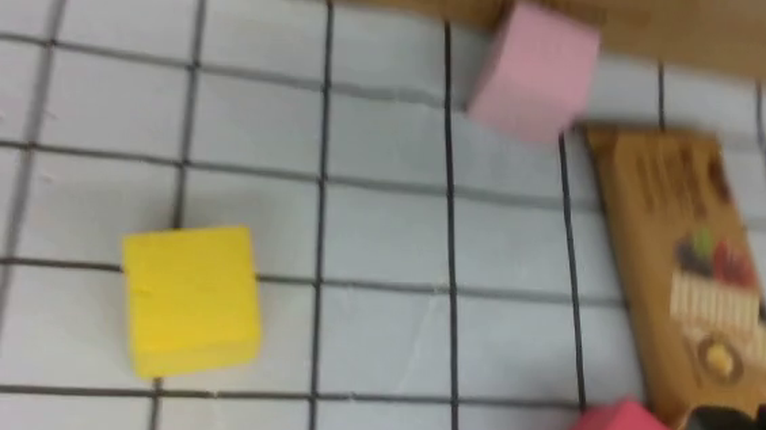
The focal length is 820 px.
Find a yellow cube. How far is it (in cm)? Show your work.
Location: (191, 277)
Endpoints: (185, 231), (198, 370)
Size in the image = √((198 − 185)² + (370 − 231)²) = 140 px
Physical size ≈ 4.6 cm
Depth = focal length × physical size / size in the image = 820 × 4.6 / 140 = 26.9 cm
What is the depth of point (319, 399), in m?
0.282
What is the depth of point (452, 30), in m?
0.356
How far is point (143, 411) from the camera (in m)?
0.265
